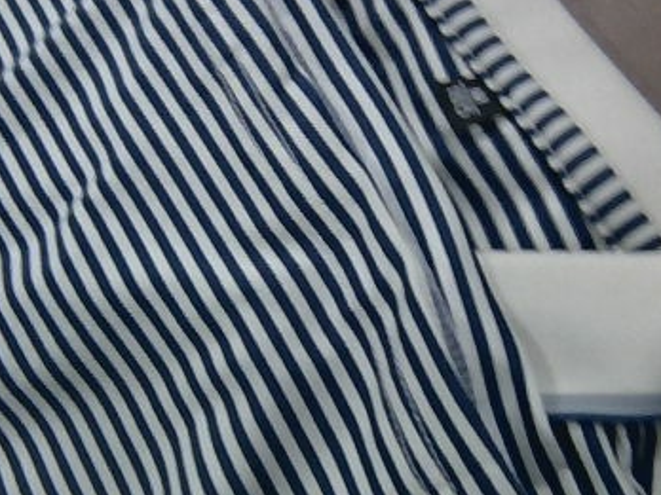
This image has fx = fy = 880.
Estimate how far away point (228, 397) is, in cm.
22.0
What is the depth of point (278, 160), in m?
0.227
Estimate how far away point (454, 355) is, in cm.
20.3
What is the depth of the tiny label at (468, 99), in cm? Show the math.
Real size ≈ 1.2 cm
Endpoints: (445, 109), (489, 91)
Size in the image = √((489 − 445)² + (109 − 91)²) = 48 px
Distance = focal length × real size / size in the image = 880 × 1.2 / 48 = 22.0 cm
